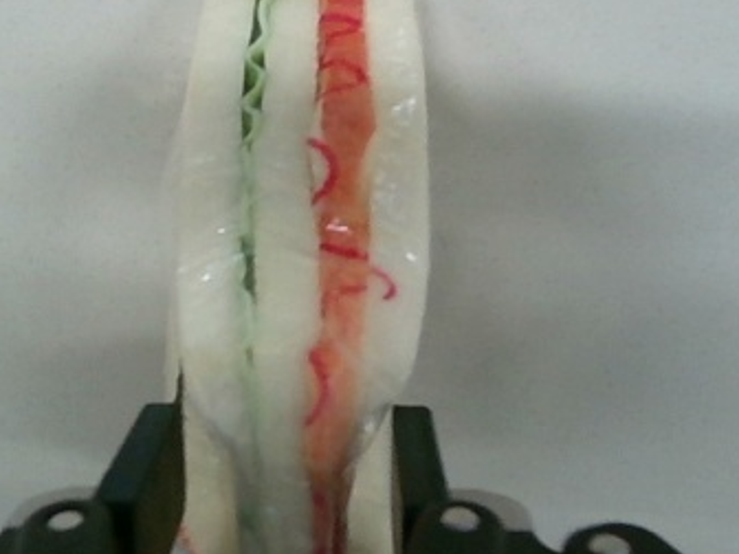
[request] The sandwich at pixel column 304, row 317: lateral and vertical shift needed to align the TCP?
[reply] 0.4 centimetres to the right / 3.0 centimetres up.
